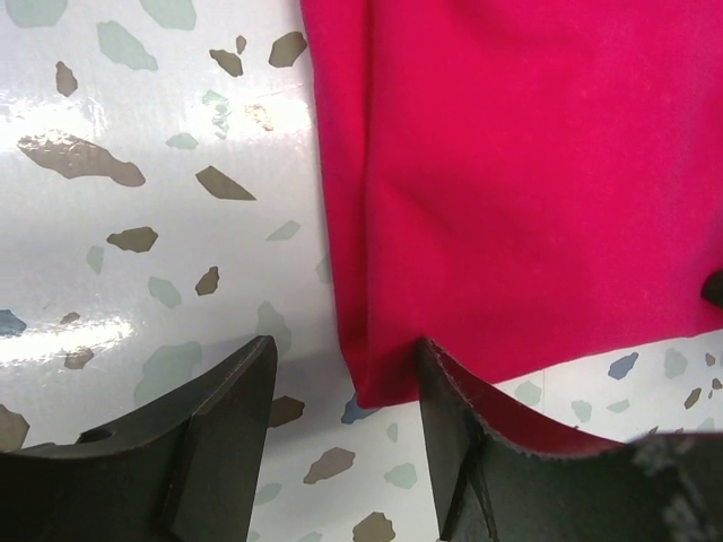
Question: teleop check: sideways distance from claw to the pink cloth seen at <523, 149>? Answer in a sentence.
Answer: The lateral move that lines the hand up with the pink cloth seen at <523, 149> is 6.1 centimetres right.

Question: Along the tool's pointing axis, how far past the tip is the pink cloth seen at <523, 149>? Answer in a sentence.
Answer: The gripper's remaining advance to be level with the pink cloth seen at <523, 149> is 5.0 centimetres.

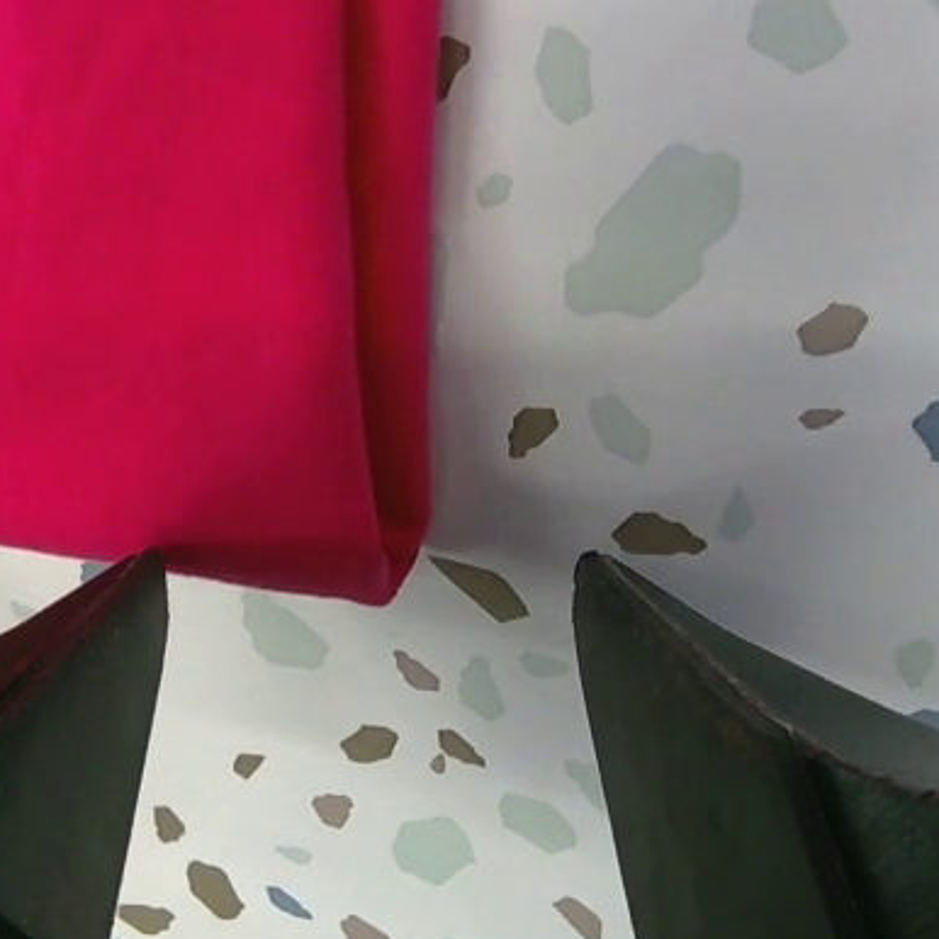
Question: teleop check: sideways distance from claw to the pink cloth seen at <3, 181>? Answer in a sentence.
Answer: The lateral move that lines the hand up with the pink cloth seen at <3, 181> is 5.2 centimetres left.

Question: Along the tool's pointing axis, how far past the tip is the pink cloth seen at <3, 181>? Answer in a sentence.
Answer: The gripper's remaining advance to be level with the pink cloth seen at <3, 181> is 3.6 centimetres.

